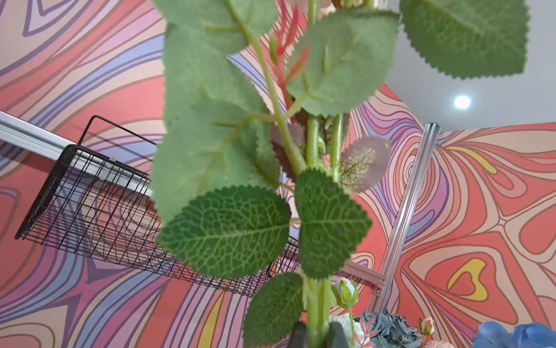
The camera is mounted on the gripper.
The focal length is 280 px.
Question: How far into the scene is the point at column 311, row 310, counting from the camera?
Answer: 8.5 cm

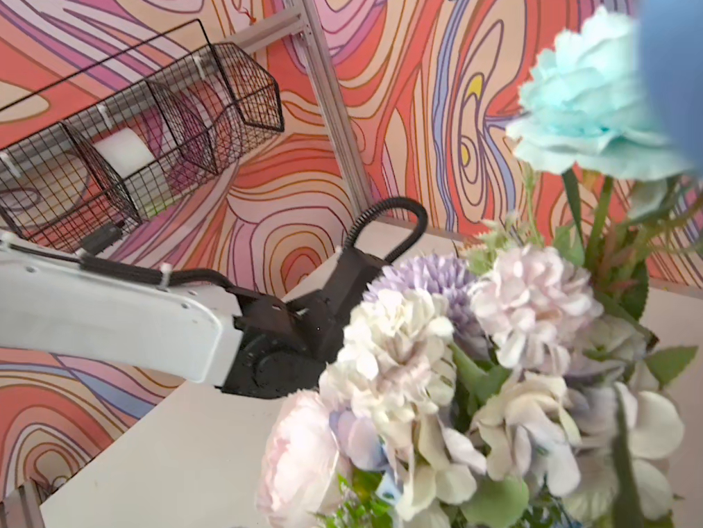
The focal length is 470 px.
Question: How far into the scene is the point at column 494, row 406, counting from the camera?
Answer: 16.2 cm

